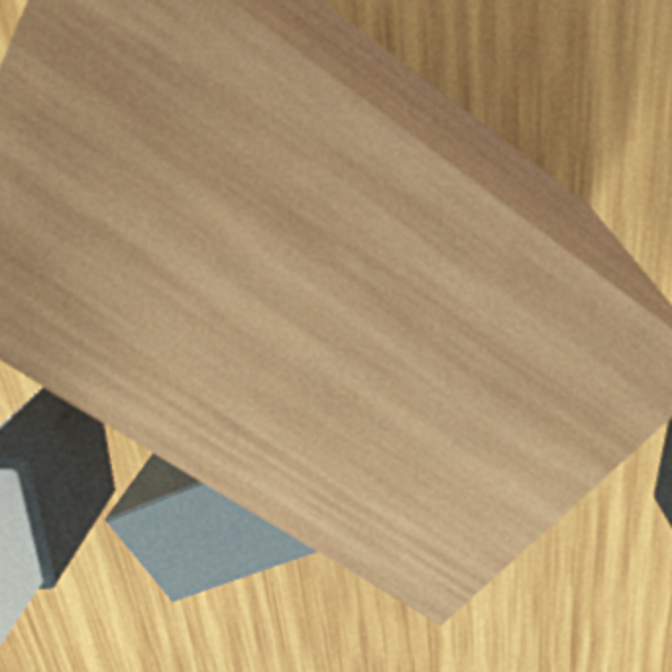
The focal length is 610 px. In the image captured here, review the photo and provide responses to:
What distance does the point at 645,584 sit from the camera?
18.6 centimetres

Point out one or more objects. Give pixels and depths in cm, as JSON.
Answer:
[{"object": "block", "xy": [295, 264], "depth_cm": 7.3}]

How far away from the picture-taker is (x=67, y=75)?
0.068 metres

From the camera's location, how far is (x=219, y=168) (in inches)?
2.73

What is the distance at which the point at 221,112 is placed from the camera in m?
0.066

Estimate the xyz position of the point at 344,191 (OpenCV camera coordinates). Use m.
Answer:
(0.001, -0.017, 0.068)

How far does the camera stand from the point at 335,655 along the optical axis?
0.727 ft

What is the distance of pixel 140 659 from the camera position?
0.239m

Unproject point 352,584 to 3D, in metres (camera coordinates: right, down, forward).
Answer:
(0.006, 0.079, 0.205)

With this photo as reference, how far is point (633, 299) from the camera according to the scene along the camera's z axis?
68 mm

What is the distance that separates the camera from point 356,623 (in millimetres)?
213
